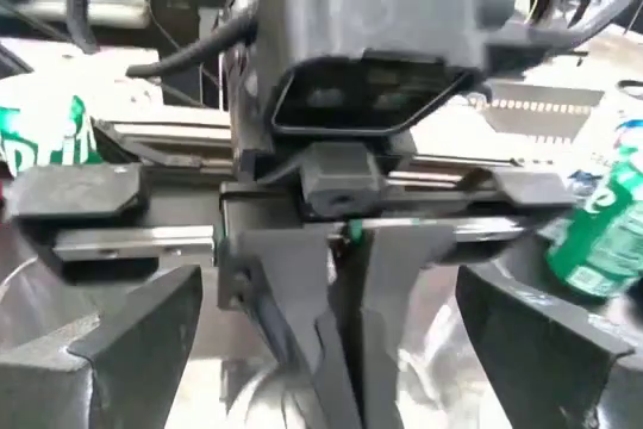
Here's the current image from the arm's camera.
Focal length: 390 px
1. What's the horizontal offset of the green can at pixel (610, 244) from the tool tip in this view?
A) 9.7 in right
B) 9.7 in left
A
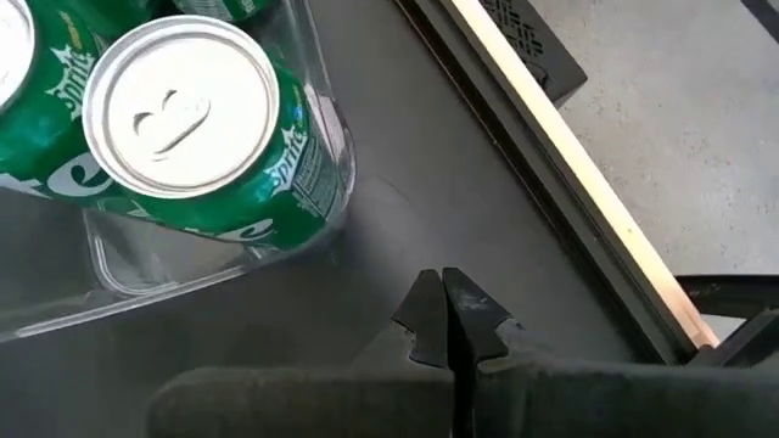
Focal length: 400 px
2. What's the horizontal offset of the green can at pixel (50, 169) from the tool tip in this view?
A) 4.7 in left
B) 4.7 in right
A
